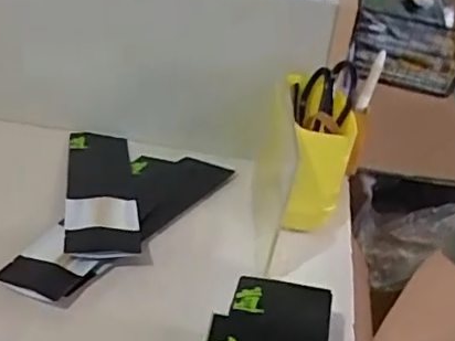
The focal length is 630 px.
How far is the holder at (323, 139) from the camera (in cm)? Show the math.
Edges: (324, 68), (316, 229)
True size ≈ 17.2 cm
Size in the image = sqrt((324 - 316)^2 + (229 - 68)^2) = 161 px
Depth = focal length * true size / size in the image = 630 * 17.2 / 161 = 67.3 cm
